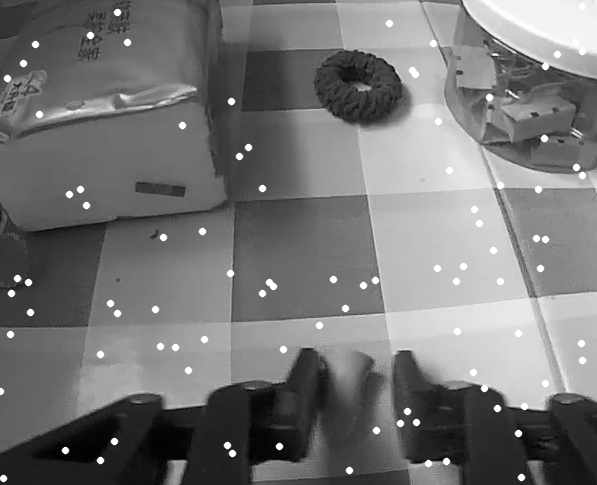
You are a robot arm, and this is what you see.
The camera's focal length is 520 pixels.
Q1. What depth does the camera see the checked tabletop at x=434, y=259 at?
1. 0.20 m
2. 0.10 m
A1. 1

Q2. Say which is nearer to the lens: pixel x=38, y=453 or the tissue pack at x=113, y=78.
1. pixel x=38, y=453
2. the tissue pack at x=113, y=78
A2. 1

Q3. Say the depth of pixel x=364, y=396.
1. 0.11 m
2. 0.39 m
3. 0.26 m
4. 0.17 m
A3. 4

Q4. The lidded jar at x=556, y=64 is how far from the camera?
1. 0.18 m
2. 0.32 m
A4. 1

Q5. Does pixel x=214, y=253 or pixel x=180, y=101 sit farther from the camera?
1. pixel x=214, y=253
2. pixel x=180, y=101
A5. 1

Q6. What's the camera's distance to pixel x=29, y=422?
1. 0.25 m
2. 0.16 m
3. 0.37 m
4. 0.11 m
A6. 2

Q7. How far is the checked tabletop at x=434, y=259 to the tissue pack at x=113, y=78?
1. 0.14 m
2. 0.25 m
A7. 1

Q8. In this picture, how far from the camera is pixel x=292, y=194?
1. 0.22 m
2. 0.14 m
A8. 1

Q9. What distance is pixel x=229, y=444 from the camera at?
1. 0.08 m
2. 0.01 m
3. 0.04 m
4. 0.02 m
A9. 1

